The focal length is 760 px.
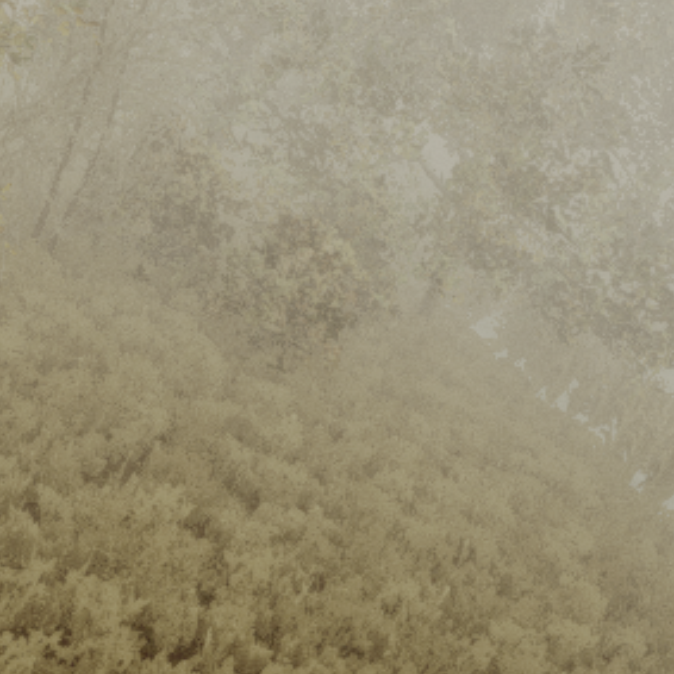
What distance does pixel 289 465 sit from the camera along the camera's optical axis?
10.3 m

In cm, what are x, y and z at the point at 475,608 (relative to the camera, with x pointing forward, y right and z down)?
(901, 156, 287)

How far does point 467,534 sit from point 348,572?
222cm

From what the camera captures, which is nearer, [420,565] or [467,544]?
[420,565]

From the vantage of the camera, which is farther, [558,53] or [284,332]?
[558,53]

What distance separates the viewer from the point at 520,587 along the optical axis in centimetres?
987

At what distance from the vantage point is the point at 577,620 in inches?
385

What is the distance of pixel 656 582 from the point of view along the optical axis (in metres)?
11.8

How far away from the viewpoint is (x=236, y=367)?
12.5 metres

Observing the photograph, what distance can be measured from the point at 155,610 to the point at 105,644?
2.78 ft

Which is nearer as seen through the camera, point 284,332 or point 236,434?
point 236,434

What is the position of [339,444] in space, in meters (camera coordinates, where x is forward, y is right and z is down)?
(10.70, 0.07, 1.33)

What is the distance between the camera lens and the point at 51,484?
7.81m

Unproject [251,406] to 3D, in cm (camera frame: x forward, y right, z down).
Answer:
(1055, -110, 81)

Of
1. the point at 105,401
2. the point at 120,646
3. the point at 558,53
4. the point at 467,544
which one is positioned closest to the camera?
the point at 120,646

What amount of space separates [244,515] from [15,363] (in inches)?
120

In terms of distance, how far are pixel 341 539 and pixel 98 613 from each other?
11.6 ft

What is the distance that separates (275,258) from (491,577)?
5.76m

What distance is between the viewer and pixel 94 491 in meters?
8.31

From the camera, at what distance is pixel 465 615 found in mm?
8868

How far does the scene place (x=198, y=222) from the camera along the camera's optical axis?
43.4 ft

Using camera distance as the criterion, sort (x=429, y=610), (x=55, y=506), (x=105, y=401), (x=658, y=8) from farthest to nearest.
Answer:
(x=658, y=8)
(x=105, y=401)
(x=429, y=610)
(x=55, y=506)

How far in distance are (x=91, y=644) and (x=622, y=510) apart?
978 centimetres
